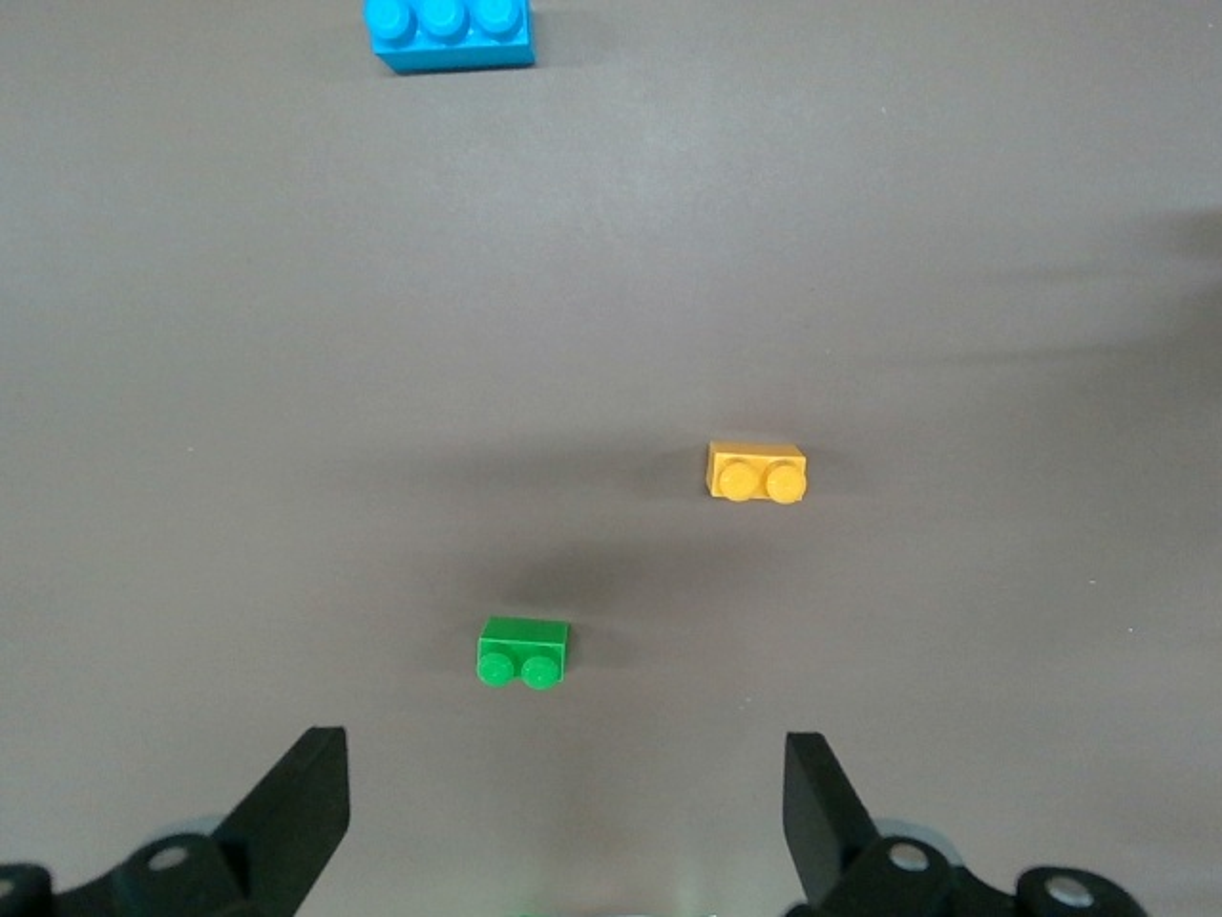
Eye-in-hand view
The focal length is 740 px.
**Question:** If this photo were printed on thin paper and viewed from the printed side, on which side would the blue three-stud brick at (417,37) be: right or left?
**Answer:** left

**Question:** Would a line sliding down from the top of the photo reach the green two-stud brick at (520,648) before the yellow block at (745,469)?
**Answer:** no

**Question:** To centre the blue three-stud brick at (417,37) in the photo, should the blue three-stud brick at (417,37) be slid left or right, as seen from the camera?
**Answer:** right

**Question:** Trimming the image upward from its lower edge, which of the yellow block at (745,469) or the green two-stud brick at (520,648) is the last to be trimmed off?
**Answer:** the yellow block

